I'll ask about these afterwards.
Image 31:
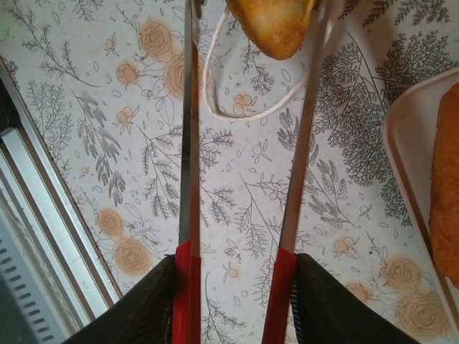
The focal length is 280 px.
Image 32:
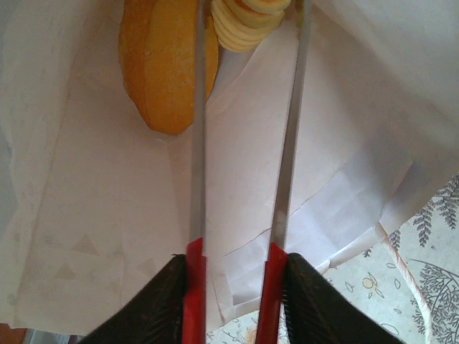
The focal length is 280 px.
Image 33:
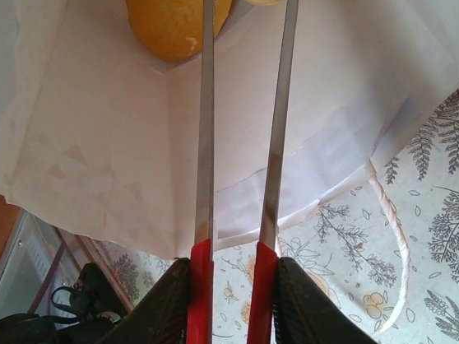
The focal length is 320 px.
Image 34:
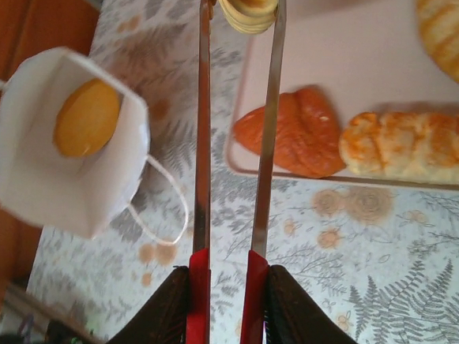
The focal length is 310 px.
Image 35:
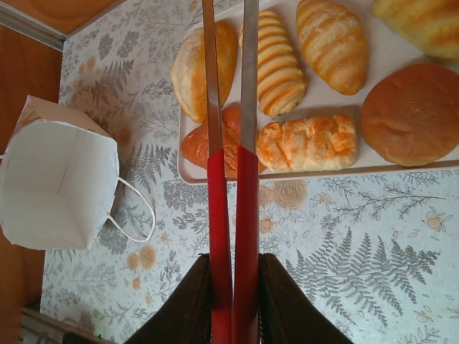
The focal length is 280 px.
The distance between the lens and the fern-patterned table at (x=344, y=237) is 30.9 centimeters.
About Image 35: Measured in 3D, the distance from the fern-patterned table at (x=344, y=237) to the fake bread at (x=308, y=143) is 11.1 centimeters.
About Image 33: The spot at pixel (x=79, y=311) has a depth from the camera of 39.7 centimeters.
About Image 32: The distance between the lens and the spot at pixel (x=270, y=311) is 8.2 centimeters.
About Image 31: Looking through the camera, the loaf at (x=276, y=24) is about 14.7 centimeters away.
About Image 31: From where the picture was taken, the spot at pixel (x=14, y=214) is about 28.9 centimeters away.
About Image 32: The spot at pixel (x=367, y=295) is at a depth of 20.5 centimeters.
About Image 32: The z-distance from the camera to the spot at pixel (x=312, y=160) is 20.8 centimeters.
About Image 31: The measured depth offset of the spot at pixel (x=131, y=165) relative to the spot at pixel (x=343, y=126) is 4.3 centimeters.
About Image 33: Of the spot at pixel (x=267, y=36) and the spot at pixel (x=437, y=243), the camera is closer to the spot at pixel (x=437, y=243).
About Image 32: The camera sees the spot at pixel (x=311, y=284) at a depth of 6.9 centimeters.
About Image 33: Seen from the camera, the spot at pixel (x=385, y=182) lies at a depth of 22.9 centimeters.
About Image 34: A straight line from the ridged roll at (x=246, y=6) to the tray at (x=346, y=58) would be 23.9 centimeters long.
